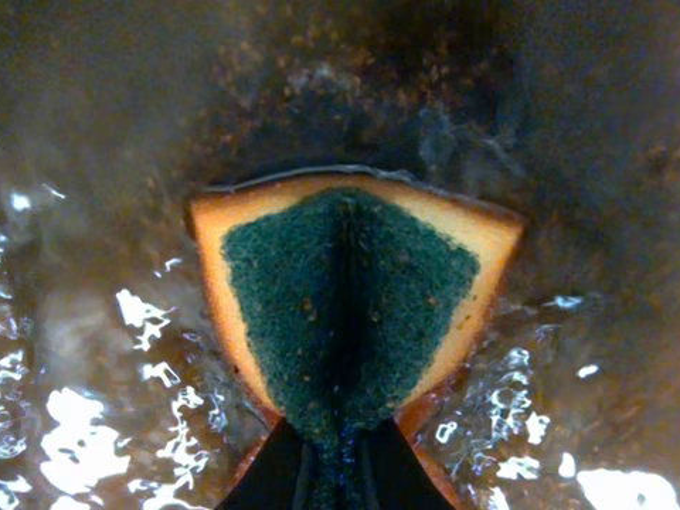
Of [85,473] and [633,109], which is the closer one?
[633,109]

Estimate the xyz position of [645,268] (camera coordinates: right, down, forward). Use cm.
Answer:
(5.8, 0.3, 8.7)

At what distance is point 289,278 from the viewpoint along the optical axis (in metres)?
0.078

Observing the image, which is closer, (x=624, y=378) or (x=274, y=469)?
(x=274, y=469)

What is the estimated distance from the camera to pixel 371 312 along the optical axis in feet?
0.259

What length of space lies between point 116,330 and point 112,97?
4.8 cm

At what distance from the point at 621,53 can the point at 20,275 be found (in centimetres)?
12.4

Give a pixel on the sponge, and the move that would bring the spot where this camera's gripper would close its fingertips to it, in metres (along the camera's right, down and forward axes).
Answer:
(353, 303), offset (0.004, -0.026, -0.016)

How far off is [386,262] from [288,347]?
2.2 centimetres

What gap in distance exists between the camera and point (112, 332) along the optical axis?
99 mm

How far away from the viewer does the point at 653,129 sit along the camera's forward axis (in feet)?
0.270

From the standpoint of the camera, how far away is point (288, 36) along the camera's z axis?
8.0 cm

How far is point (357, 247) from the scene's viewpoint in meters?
0.079

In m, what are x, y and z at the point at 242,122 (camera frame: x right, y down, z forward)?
(-0.018, -0.025, 0.085)

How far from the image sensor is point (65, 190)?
9.2 cm

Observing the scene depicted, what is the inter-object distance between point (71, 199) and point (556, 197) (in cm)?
9.5

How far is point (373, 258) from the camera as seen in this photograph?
3.11 inches

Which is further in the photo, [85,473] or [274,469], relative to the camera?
[85,473]
